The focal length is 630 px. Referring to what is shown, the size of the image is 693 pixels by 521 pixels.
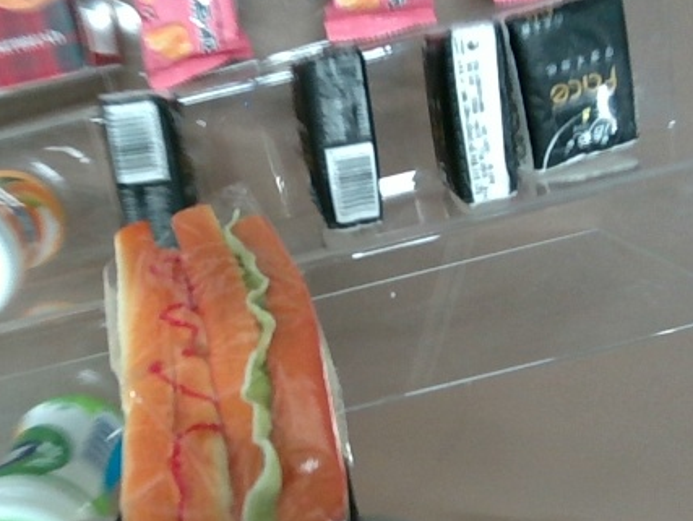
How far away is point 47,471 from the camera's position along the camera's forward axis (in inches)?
8.43

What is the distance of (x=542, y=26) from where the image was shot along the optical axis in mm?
285

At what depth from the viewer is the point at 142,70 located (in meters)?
0.369

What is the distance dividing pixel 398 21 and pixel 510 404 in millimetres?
288

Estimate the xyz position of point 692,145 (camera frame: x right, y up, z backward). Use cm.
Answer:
(22.9, 7.7, -43.6)

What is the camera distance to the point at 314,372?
0.139 metres

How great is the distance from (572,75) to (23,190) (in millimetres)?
258

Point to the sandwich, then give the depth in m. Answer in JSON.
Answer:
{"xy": [226, 416], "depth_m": 0.131}

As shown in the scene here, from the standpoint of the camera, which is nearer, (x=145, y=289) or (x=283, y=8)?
(x=145, y=289)

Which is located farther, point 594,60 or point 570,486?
point 570,486

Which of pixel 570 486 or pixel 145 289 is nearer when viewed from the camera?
pixel 145 289

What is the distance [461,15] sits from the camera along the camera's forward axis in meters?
0.391

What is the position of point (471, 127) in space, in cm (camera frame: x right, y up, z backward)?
(5.2, 5.6, -27.0)

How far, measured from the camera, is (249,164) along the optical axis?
1.306 feet

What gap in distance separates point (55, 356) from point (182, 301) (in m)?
0.310

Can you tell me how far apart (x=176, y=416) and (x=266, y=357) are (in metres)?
0.024

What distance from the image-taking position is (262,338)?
0.146 meters

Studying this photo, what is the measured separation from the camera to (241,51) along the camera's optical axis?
0.330 meters
